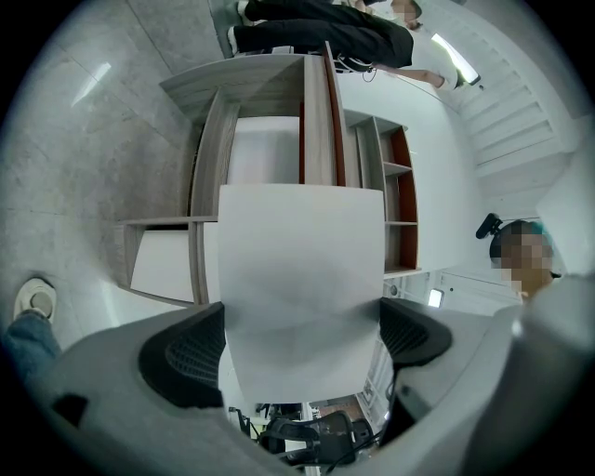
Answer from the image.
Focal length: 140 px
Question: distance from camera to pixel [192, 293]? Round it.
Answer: 10 inches.

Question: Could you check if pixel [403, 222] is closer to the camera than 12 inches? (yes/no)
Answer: No.

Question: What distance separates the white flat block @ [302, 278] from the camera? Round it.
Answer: 3 inches.

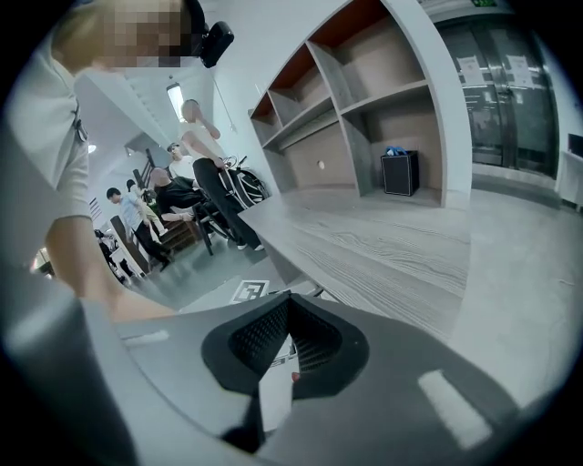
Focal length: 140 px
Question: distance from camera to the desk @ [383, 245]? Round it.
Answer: 8 inches.

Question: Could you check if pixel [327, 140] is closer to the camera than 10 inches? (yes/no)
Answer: No.

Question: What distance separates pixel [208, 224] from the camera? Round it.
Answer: 64 inches.

